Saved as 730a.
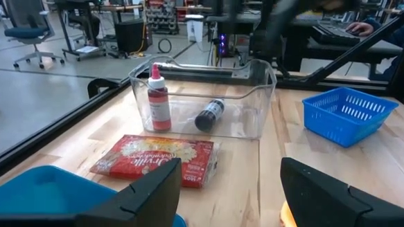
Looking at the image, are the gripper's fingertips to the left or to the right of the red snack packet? right
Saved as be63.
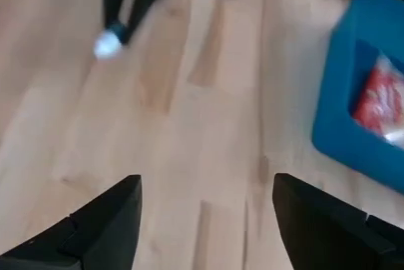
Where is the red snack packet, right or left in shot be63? right
